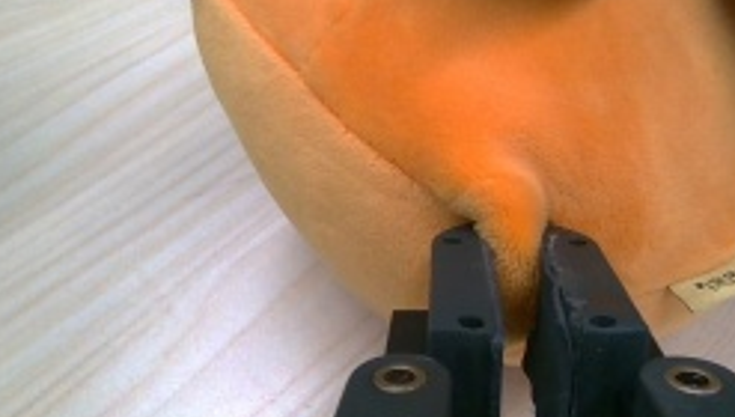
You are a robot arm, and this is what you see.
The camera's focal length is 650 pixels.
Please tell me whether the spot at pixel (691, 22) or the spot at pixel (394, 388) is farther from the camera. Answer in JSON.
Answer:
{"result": "spot at pixel (691, 22)"}
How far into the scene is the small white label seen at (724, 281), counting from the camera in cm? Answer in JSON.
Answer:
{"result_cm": 10.0}
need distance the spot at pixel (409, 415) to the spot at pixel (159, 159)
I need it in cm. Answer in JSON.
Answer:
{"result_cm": 17.0}
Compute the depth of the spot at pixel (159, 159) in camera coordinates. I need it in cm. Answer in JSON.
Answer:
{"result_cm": 21.5}
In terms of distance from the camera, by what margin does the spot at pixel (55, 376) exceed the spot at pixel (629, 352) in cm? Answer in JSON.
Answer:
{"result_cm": 9.8}
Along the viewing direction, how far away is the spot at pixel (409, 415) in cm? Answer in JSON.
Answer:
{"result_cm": 6.3}
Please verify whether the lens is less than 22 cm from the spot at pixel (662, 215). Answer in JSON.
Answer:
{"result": true}
